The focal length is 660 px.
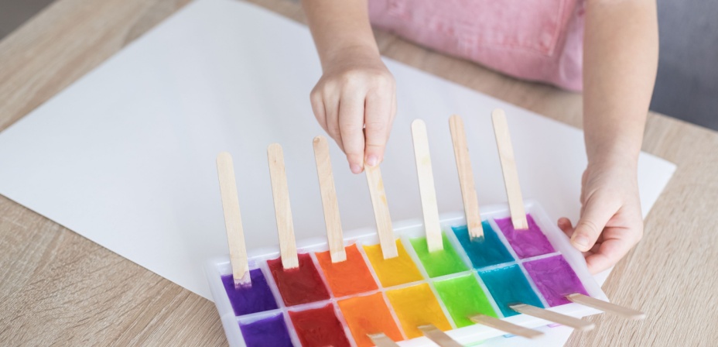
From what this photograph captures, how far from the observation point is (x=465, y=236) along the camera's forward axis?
634 mm

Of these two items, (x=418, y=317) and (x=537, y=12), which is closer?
(x=418, y=317)

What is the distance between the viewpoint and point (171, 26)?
94 centimetres

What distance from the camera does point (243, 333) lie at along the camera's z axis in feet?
1.70

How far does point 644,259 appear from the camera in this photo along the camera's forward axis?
0.69 meters

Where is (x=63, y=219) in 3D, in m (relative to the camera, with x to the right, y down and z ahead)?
(-0.30, 0.05, 0.67)

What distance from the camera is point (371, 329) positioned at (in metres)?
0.53

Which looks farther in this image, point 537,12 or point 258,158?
point 537,12

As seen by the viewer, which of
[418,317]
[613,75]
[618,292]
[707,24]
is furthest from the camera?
[707,24]

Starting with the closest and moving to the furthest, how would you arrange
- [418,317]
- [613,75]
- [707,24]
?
[418,317]
[613,75]
[707,24]

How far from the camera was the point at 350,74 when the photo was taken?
0.64 meters

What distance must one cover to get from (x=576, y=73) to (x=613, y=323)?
40 centimetres

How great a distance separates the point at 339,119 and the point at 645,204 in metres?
0.37

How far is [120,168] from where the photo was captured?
0.74 meters

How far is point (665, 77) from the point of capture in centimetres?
131

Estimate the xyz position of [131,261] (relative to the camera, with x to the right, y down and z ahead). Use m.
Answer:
(-0.22, 0.09, 0.64)

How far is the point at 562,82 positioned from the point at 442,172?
26cm

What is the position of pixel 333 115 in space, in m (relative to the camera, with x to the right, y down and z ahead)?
(-0.03, -0.06, 0.66)

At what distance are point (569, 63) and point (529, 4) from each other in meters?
0.10

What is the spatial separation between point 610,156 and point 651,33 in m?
0.20

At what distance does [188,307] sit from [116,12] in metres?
0.52

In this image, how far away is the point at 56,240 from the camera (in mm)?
650

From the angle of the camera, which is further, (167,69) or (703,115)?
(703,115)
